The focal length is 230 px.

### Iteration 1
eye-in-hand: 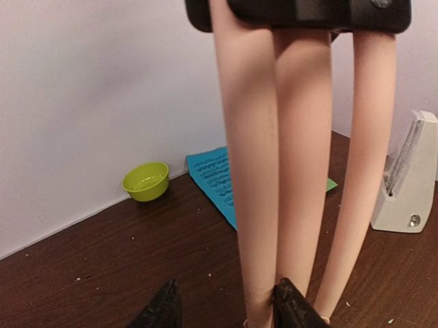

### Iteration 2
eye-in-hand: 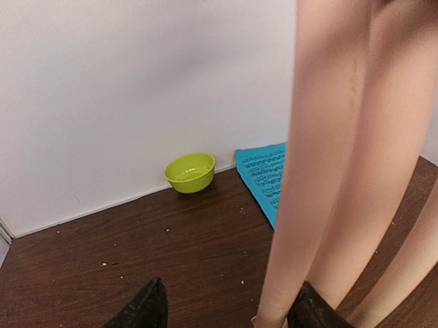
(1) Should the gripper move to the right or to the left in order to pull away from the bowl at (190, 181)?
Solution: Right.
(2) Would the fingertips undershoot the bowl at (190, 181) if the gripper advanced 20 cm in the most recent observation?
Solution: Yes.
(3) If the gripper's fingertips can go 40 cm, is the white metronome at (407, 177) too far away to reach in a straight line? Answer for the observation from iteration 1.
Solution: No.
